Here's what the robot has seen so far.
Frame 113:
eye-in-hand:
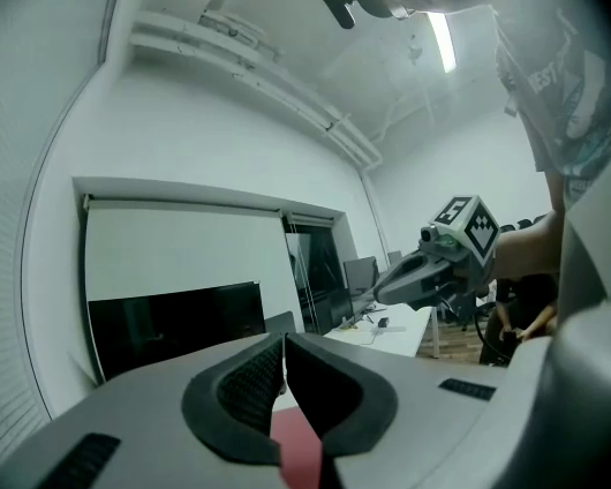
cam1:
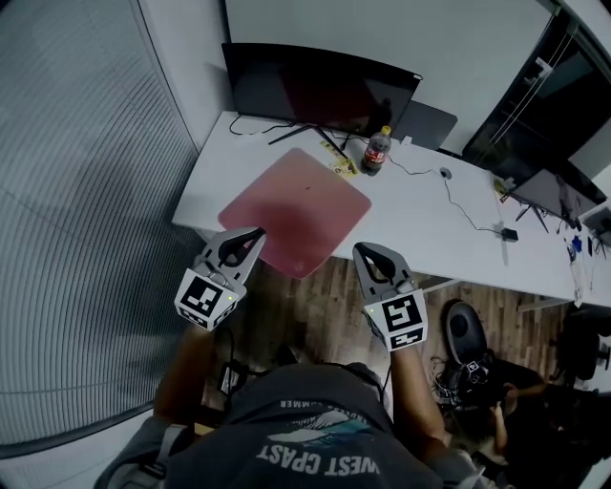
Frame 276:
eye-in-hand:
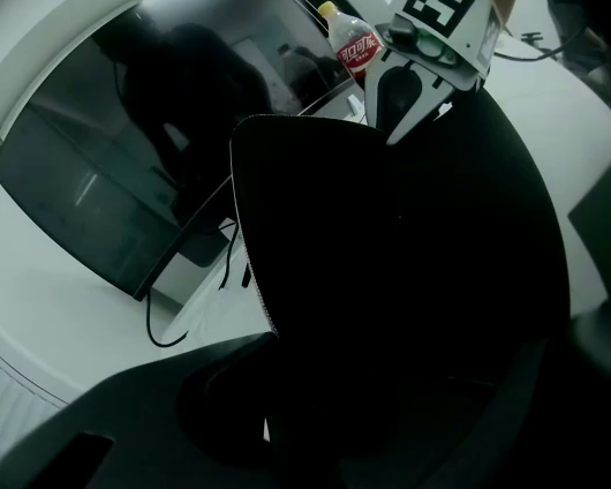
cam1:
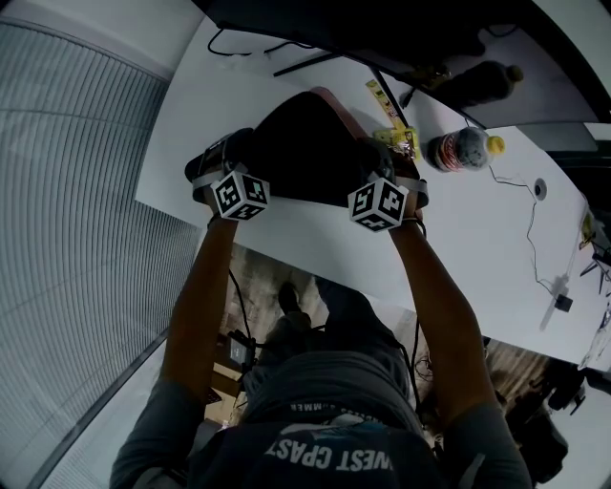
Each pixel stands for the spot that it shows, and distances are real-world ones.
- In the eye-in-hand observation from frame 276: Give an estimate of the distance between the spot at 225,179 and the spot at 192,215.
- 0.08 meters.
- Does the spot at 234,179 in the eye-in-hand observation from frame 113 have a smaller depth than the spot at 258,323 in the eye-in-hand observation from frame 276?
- Nope.
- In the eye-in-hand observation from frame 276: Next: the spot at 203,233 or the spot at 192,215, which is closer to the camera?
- The spot at 192,215.
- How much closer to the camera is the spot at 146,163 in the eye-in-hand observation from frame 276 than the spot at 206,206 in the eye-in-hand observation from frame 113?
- 0.83 meters.
